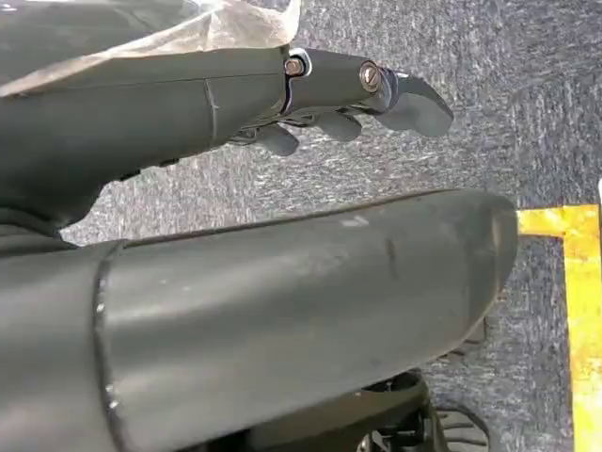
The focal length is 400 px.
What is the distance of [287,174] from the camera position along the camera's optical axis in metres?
0.777

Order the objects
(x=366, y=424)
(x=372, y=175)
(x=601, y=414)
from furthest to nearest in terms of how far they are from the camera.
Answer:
(x=372, y=175) > (x=601, y=414) > (x=366, y=424)

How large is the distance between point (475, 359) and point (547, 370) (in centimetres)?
9.9

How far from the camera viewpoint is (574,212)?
527 millimetres

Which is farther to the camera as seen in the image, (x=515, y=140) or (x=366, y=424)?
(x=515, y=140)

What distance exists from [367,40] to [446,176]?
0.285m

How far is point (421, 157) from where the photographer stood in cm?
64.6

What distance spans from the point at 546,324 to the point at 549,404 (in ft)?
0.372

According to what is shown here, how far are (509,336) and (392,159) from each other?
332 millimetres

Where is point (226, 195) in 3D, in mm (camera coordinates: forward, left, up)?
(854, 152, 63)

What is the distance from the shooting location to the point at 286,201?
30.70 inches

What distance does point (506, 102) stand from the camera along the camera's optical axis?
579 mm

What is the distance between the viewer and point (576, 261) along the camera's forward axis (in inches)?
20.65

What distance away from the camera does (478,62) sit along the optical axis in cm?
60.3

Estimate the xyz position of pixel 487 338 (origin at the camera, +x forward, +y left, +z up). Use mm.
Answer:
(582, -282, -170)

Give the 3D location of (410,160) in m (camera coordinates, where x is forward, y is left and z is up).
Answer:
(0.655, -0.182, 0.108)

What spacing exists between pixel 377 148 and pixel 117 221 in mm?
693

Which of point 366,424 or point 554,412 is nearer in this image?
point 366,424

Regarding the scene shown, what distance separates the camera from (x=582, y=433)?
51.4cm

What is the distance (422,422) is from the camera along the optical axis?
257 millimetres

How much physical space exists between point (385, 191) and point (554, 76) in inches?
11.87

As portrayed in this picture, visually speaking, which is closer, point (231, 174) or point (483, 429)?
point (483, 429)

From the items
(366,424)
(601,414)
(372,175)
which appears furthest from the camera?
(372,175)
